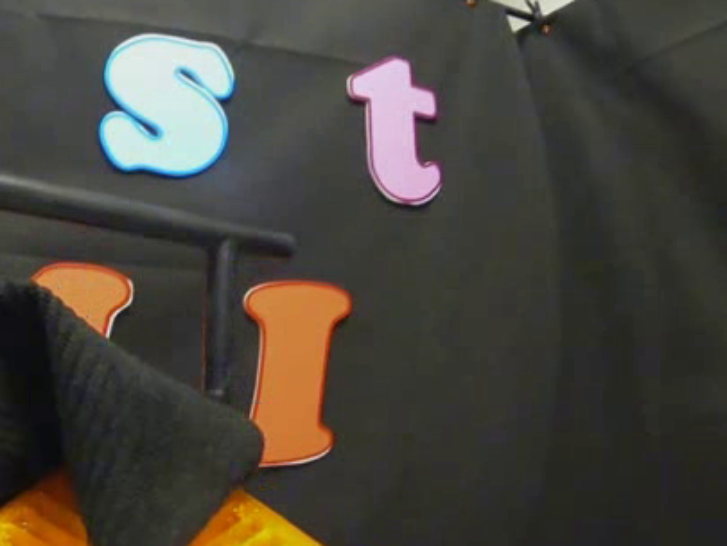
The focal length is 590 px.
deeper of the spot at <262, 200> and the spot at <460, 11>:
The spot at <460, 11>.
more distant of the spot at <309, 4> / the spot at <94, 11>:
The spot at <309, 4>.
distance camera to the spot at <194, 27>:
81.9 cm.
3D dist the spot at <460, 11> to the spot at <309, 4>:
38.0 cm.
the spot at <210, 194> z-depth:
76.1 cm.
